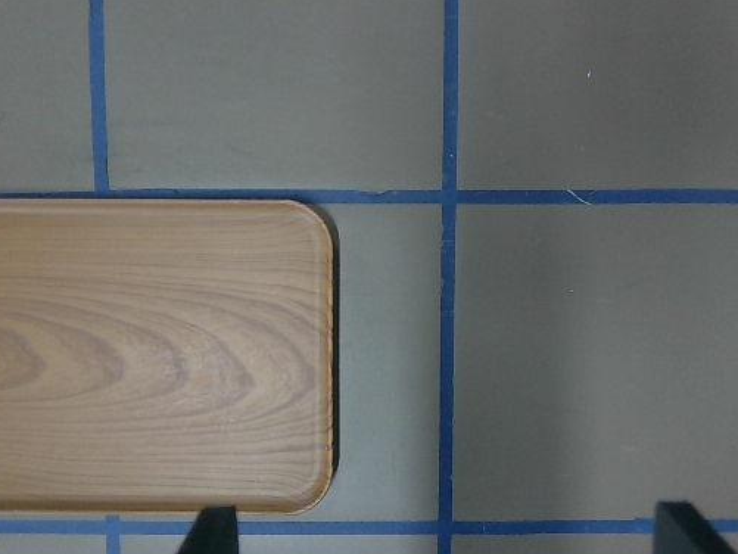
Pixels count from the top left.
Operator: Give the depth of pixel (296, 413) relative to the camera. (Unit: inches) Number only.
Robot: 19.4
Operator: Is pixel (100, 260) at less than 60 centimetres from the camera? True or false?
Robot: true
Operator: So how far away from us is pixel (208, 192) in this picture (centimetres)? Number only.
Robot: 48.3
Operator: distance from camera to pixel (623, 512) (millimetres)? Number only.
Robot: 496
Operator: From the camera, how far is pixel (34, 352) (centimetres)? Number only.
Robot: 49.5
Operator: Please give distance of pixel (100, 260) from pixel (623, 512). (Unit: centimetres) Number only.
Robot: 41.9
